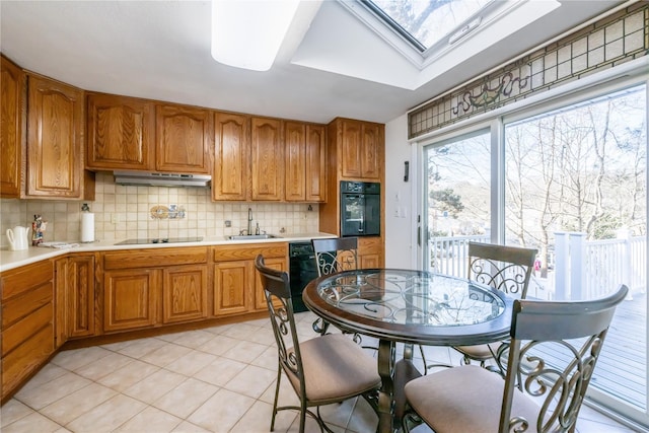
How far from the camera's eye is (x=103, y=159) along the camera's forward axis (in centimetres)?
264

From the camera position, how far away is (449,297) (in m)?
1.45

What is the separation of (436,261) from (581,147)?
62.3 inches

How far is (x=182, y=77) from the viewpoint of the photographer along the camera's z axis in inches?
91.3

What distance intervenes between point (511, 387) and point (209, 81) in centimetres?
280

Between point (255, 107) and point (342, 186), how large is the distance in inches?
53.0

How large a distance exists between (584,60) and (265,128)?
111 inches

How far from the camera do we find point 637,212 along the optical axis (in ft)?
5.08

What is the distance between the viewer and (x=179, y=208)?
314 centimetres

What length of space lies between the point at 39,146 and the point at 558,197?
4096 mm

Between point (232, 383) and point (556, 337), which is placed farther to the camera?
point (232, 383)

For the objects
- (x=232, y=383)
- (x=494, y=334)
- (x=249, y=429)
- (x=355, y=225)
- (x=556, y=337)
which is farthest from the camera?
(x=355, y=225)

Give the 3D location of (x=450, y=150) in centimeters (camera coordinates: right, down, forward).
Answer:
(130, -68, 279)

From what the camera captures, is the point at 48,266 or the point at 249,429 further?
the point at 48,266

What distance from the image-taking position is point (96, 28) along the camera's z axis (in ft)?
5.63

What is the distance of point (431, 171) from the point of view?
118 inches

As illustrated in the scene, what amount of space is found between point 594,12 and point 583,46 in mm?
164

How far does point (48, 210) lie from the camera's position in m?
2.63

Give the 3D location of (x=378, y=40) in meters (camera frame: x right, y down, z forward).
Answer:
(0.47, -1.52, 2.34)

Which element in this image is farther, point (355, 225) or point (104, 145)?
point (355, 225)

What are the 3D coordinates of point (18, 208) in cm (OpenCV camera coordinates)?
(-279, -7, 247)

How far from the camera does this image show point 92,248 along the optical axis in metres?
2.36

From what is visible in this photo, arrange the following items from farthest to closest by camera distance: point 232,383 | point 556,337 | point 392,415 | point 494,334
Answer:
point 232,383 → point 392,415 → point 494,334 → point 556,337
